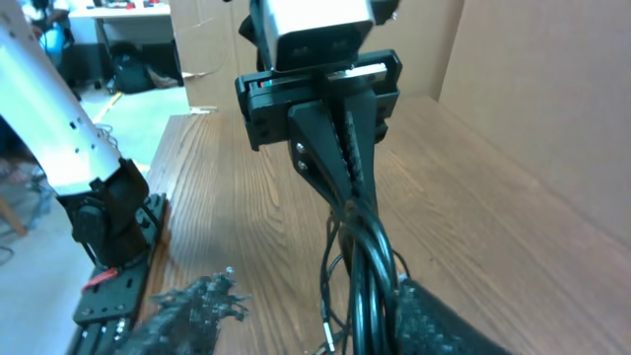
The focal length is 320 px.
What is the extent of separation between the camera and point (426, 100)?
1.057 m

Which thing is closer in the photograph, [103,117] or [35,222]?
[35,222]

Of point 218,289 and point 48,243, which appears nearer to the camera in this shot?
point 218,289

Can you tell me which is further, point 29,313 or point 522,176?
point 29,313

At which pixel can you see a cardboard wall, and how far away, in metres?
[532, 89], 0.681 metres

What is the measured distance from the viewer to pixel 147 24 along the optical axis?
12.905 ft

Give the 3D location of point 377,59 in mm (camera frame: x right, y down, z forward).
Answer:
(39, -71, 194)

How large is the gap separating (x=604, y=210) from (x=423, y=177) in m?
0.308

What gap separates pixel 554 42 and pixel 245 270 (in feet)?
2.359

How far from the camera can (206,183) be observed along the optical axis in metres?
0.661

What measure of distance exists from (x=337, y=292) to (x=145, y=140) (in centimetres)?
289.8

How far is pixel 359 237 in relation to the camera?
122 millimetres

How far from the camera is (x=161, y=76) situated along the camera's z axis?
3.974 meters

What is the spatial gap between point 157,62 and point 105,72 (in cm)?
66.5

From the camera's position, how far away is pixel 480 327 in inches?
15.91

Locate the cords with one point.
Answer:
[365,266]

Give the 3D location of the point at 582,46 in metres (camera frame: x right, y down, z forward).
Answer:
(0.487, -0.234, 0.574)

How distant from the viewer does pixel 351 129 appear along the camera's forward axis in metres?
0.175

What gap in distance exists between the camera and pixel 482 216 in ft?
1.902
